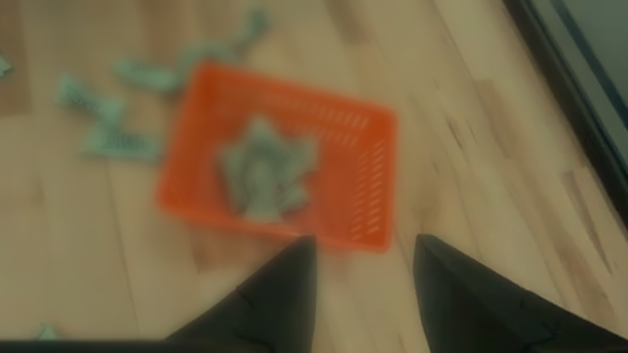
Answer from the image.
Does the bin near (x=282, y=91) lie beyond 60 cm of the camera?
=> Nope.
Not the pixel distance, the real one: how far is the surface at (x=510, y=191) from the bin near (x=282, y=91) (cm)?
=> 23.5
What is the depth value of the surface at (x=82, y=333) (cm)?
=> 28.2
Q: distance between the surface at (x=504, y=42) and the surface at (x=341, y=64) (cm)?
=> 20.5
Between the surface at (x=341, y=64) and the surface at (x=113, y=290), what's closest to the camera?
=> surface at (x=113, y=290)
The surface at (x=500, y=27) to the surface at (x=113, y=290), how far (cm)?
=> 46.8
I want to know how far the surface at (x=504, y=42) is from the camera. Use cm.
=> 48.9
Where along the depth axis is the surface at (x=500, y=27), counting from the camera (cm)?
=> 49.7
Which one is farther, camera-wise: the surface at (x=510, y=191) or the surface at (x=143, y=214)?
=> surface at (x=510, y=191)
